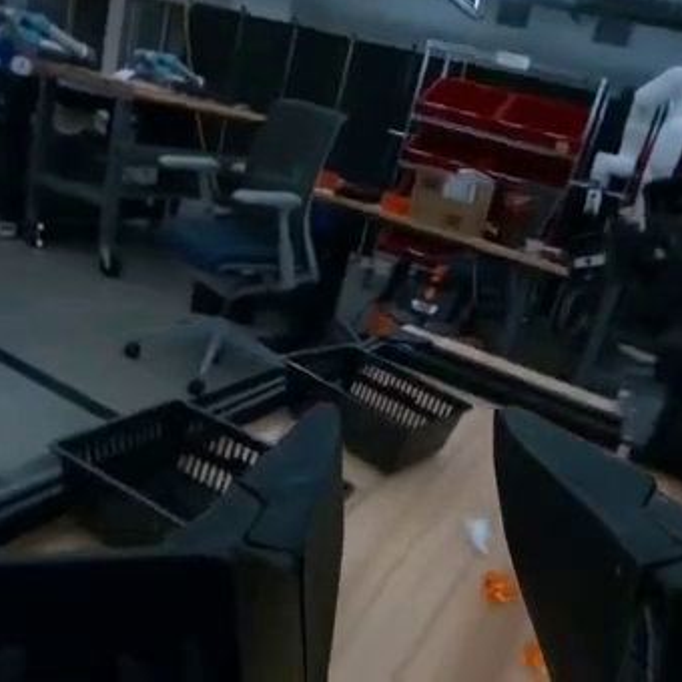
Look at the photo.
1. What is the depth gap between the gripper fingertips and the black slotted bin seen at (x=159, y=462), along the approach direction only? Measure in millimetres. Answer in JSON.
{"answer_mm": 303}
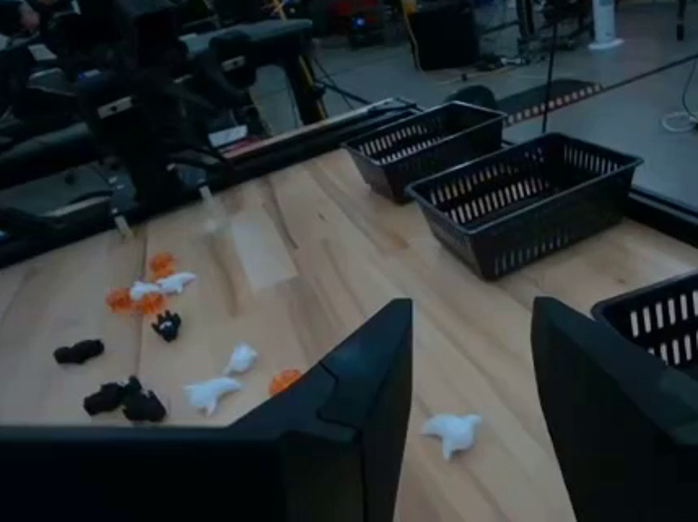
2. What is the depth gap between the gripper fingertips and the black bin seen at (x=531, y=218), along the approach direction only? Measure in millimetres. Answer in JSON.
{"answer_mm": 254}
